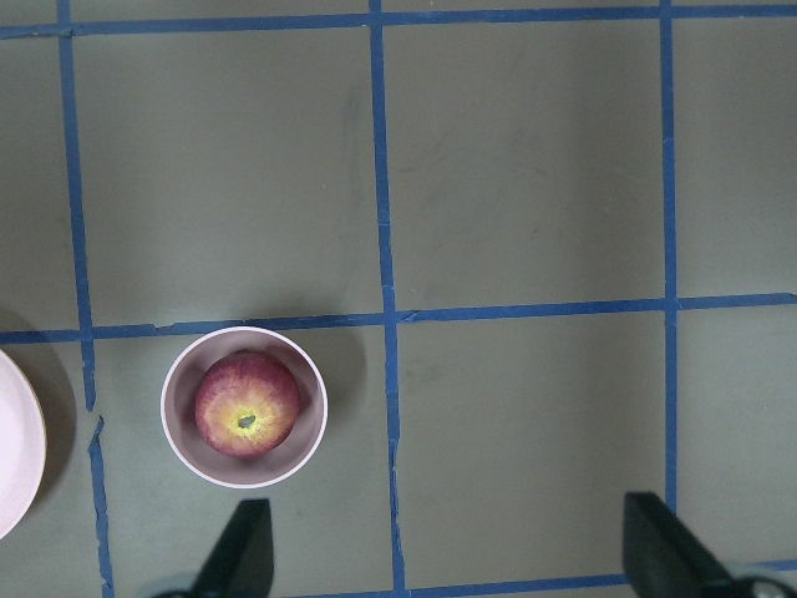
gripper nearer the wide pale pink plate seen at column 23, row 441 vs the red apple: The red apple.
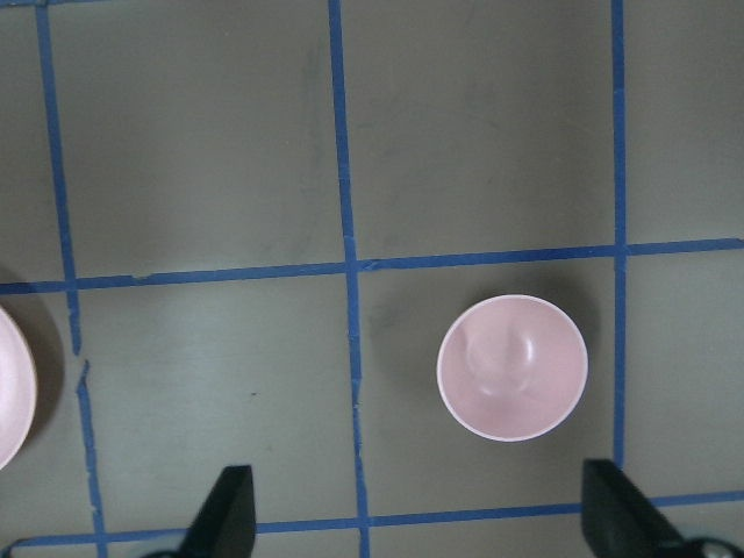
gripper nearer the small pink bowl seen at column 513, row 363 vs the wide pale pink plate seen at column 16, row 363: The small pink bowl.
